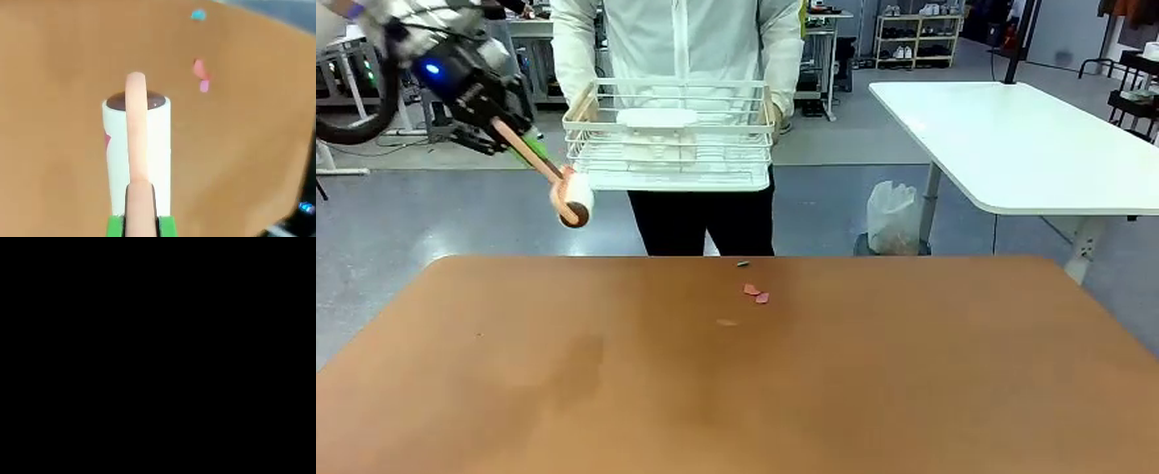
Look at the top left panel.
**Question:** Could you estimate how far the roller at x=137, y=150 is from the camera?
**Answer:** Around 6.1 inches

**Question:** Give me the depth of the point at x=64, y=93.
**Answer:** Around 14.5 inches

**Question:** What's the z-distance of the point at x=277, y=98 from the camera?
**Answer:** Around 27.5 inches

